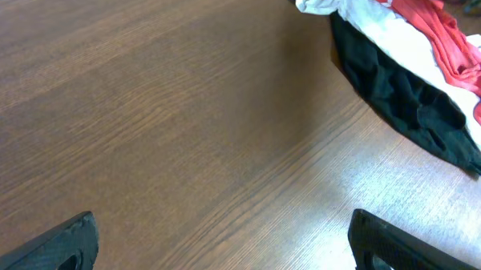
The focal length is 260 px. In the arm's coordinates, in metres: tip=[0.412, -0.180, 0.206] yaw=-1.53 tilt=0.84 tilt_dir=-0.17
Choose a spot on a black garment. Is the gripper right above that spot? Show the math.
Black garment: at (415, 107)
Where the gripper would land: (181, 228)
Gap right in the image: about 0.352 m
Gap up in the image: about 0.180 m
Image right, in the arm's axes = (cos(yaw), sin(yaw)) = (cos(-1.53), sin(-1.53)) = (0.041, -0.999)
Image up, in the arm's axes = (-sin(yaw), cos(yaw)) = (0.999, 0.041)
Move = gap right * image right + gap up * image up = 0.352 * (0.041, -0.999) + 0.180 * (0.999, 0.041) = (0.194, -0.344) m
New position = tip + move = (0.412, -0.180) + (0.194, -0.344) = (0.606, -0.524) m
Distance to move = sqrt(0.194^2 + (-0.344)^2) = 0.395 m
Lined up (within 0.02 m)? 0.395 >= 0.02, so no
